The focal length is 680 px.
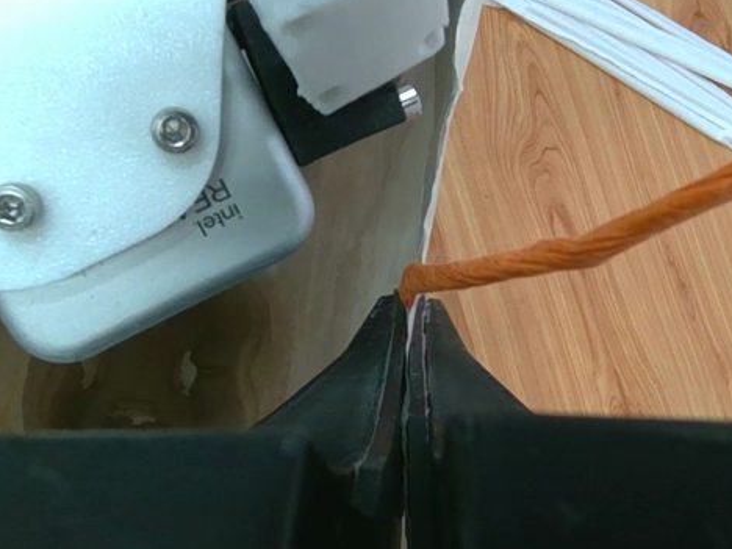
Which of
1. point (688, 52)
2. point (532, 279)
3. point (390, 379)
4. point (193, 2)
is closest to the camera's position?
point (193, 2)

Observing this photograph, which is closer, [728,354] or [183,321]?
[183,321]

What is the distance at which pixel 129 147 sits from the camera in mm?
81

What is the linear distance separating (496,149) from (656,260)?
0.454 ft

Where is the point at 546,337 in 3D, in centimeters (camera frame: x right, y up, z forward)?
(11.4, -3.9, 41.9)

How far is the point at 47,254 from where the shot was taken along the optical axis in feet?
0.272

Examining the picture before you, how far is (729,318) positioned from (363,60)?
465 mm

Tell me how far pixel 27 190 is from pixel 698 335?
0.463m

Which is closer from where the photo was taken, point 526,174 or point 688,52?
point 526,174

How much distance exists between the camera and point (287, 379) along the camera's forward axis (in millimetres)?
358

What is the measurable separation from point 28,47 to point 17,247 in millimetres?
23

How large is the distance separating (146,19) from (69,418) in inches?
11.65

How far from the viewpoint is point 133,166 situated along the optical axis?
0.081m

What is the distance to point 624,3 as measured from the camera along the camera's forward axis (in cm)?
48.8

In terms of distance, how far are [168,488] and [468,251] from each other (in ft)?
1.274

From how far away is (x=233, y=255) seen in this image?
8.7 cm

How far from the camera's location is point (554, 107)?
0.454 meters

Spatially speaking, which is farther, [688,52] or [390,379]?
[688,52]

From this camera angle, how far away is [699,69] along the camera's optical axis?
49.6 cm

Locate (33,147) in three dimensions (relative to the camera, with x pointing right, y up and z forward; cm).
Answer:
(-3.9, 1.5, 8.0)

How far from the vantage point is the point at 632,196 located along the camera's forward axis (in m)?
0.458

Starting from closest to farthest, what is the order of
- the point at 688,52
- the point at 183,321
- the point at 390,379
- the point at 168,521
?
the point at 168,521
the point at 390,379
the point at 183,321
the point at 688,52

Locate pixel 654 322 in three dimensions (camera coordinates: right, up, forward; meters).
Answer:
(0.195, -0.033, 0.445)
